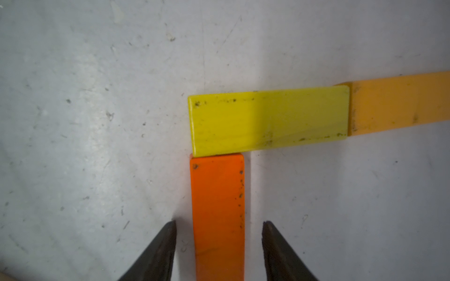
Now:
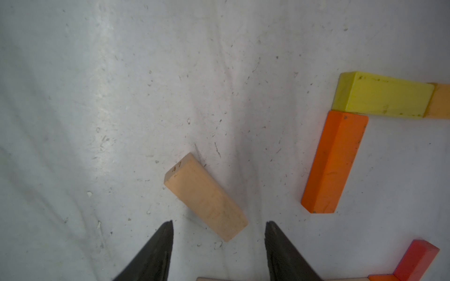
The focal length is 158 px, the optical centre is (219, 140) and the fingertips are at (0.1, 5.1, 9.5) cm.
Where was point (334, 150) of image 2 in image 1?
[199, 218]
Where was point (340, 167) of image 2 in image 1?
[221, 238]
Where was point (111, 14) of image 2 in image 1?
out of view
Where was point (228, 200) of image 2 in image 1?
out of view
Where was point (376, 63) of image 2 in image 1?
[250, 72]
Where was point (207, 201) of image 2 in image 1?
out of view
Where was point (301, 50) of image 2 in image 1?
[106, 82]
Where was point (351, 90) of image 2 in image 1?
[192, 124]
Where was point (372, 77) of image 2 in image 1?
[220, 99]
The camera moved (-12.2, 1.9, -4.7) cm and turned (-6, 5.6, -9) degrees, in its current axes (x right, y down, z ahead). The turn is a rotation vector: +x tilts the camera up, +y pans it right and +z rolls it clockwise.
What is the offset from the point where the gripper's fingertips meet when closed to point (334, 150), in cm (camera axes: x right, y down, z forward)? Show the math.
In image 1: (199, 218)
Lens distortion: small
With the camera's turn undone = (199, 218) rotated by (6, -5.6, 9) degrees = (174, 195)
Disparity in x = 174 − 334 = -160 px
Pixels from centre = 174 − 219 = -45 px
Depth = (focal length × move right − pixels from centre × move ahead) ÷ disparity = (158 × (-12.2) − (-45) × (-4.7)) ÷ (-160) = (-1927.6 − 211.5) ÷ (-160) = -2139.1 ÷ (-160) = 13.4 cm
Right of the camera = (x − centre x) × depth ÷ focal length = (334 − 219) × 13.4 ÷ 158 = 9.8 cm
Down from the camera = (y − centre y) × depth ÷ focal length = (150 − 140) × 13.4 ÷ 158 = 0.8 cm
From the fingertips = (right, down, depth) − fingertips = (9.8, 0.8, 13.4) − (0.1, 5.1, 9.5) = (9.7, -4.3, 3.9) cm
Would the fingertips close on that exact spot? no
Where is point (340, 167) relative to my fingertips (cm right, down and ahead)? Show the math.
In image 1: (221, 238)
Lens distortion: small
With the camera's turn undone = (221, 238) rotated by (6, -5.6, 9) degrees = (193, 215)
Disparity in x = 193 − 340 = -147 px
Pixels from centre = 193 − 219 = -26 px
Depth = (focal length × move right − pixels from centre × move ahead) ÷ disparity = (158 × (-12.2) − (-26) × (-4.7)) ÷ (-147) = (-1927.6 − 122.2) ÷ (-147) = -2049.8 ÷ (-147) = 13.9 cm
Right of the camera ≈ 10.7 cm
Down from the camera ≈ 2.2 cm
From the fingertips = (right, down, depth) − fingertips = (10.7, 2.2, 13.9) − (0.1, 5.1, 9.5) = (10.6, -2.9, 4.4) cm
Would the fingertips close on that exact spot? no
